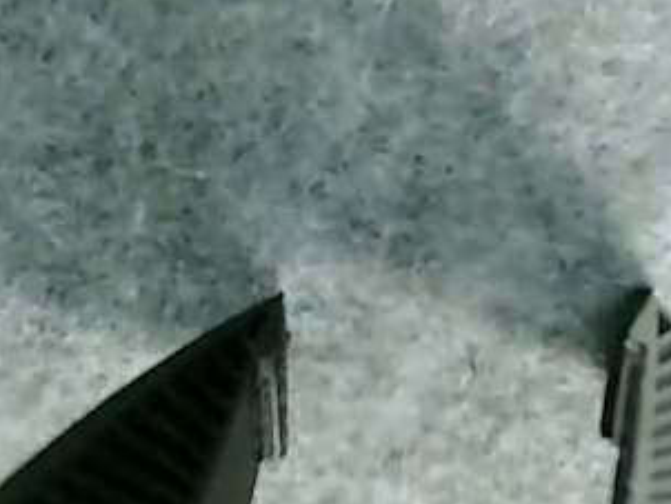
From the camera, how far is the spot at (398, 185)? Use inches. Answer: 4.5 inches.
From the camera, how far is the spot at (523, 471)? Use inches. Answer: 5.1 inches.
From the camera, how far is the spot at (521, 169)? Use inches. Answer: 4.4 inches.
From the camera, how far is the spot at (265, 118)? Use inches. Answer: 4.4 inches.
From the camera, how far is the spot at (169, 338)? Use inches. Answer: 4.8 inches.
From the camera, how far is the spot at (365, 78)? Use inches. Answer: 4.3 inches.
